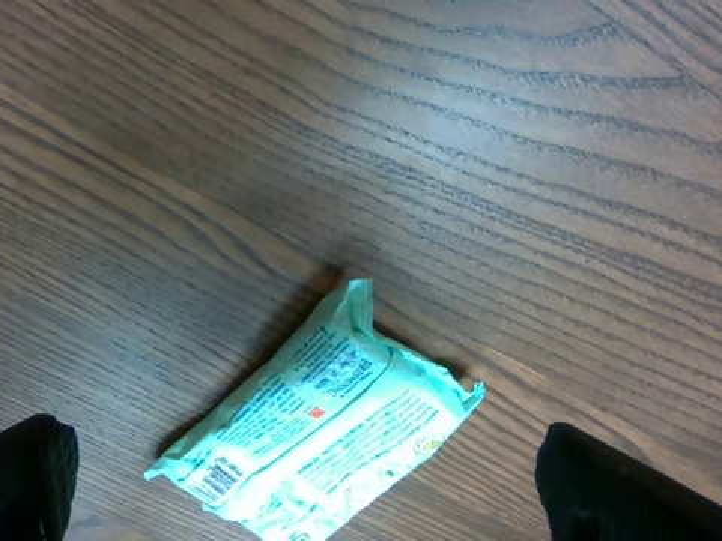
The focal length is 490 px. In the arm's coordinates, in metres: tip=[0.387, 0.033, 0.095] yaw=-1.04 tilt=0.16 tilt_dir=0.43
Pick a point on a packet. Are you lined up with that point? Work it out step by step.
Packet: at (316, 414)
Where the gripper would land: (296, 281)
Error right in the image ≈ 0.008 m
Error up in the image ≈ -0.044 m
Image right, in the arm's axes = (cos(yaw), sin(yaw)) = (cos(-1.04), sin(-1.04)) = (0.506, -0.862)
Image up, in the arm's axes = (-sin(yaw), cos(yaw)) = (0.862, 0.506)
Move = error right · image right + error up · image up = 0.008 · (0.506, -0.862) + (-0.044) · (0.862, 0.506) = (-0.034, -0.029) m
New position = tip + move = (0.387, 0.033) + (-0.034, -0.029) = (0.353, 0.004) m
Length of the move = √((-0.034)² + (-0.029)²) = 0.045 m
Lined up (within 0.02 m)? 0.045 ≥ 0.02, so no
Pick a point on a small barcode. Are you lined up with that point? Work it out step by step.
Small barcode: at (214, 480)
Where the gripper would land: (296, 281)
Error right in the image ≈ -0.033 m
Error up in the image ≈ -0.080 m
Image right, in the arm's axes = (cos(yaw), sin(yaw)) = (cos(-1.04), sin(-1.04)) = (0.506, -0.862)
Image up, in the arm's axes = (-sin(yaw), cos(yaw)) = (0.862, 0.506)
Move = error right · image right + error up · image up = -0.033 · (0.506, -0.862) + (-0.080) · (0.862, 0.506) = (-0.086, -0.012) m
New position = tip + move = (0.387, 0.033) + (-0.086, -0.012) = (0.301, 0.021) m
Length of the move = √((-0.086)² + (-0.012)²) = 0.087 m
Lined up (within 0.02 m)? 0.087 ≥ 0.02, so no
